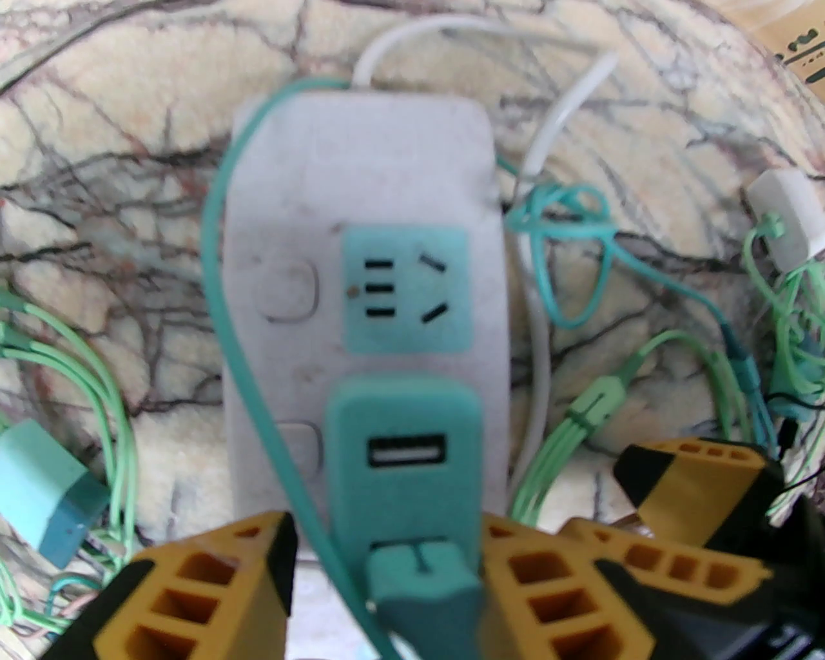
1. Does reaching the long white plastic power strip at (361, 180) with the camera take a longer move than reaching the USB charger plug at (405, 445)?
yes
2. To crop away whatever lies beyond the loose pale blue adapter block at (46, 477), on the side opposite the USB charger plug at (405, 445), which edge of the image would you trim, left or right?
left
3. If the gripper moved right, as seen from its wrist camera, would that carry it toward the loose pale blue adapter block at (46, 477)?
no
